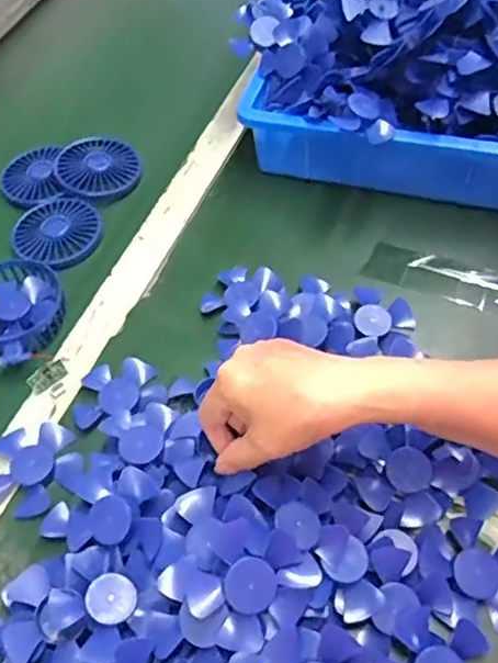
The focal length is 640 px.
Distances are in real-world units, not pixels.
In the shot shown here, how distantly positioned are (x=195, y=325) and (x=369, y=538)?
23.6 cm

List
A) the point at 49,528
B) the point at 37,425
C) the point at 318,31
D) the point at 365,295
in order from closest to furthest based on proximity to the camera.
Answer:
the point at 49,528 → the point at 37,425 → the point at 365,295 → the point at 318,31

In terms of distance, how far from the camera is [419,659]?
0.38 m

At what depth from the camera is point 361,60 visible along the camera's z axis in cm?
61.3

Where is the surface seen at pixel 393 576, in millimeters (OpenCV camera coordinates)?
(93, 159, 411)

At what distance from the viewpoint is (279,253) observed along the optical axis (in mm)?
602

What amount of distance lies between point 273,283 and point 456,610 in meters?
0.29

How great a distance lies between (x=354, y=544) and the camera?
0.41 meters

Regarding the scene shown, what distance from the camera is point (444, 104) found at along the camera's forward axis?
1.790 feet

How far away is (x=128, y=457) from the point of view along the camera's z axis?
44.8cm

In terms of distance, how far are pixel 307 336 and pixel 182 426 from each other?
131 millimetres

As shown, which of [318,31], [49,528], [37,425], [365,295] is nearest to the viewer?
[49,528]

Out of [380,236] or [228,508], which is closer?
[228,508]

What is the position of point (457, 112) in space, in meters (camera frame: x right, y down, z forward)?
(0.175, -0.183, 0.548)

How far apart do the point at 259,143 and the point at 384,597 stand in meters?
0.43

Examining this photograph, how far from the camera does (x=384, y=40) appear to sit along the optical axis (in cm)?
57.5

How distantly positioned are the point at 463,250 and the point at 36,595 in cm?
44.2

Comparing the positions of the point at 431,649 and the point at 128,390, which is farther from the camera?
the point at 128,390

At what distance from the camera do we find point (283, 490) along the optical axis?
0.42 metres

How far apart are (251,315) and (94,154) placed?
274mm

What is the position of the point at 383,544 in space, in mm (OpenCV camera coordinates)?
(88, 140, 419)

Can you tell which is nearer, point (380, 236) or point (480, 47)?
point (480, 47)

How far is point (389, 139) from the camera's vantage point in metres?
0.56
